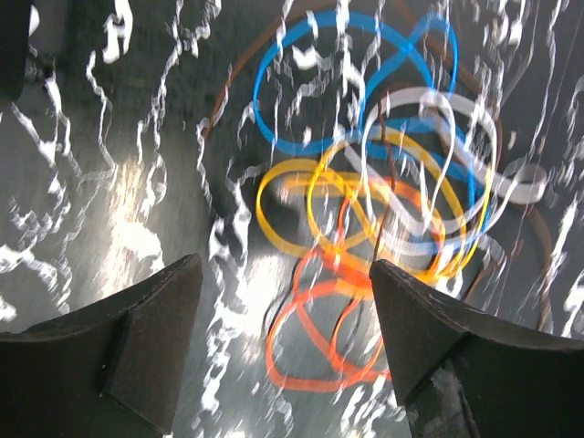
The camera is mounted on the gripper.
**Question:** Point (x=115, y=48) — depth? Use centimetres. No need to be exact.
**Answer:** 20

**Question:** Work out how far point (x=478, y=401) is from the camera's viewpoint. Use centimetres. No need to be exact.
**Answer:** 7

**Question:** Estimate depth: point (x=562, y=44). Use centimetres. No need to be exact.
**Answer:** 26

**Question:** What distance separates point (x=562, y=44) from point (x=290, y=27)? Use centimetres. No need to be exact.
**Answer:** 20

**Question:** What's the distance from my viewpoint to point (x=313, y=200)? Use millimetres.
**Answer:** 235

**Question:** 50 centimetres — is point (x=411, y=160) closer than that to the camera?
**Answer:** Yes

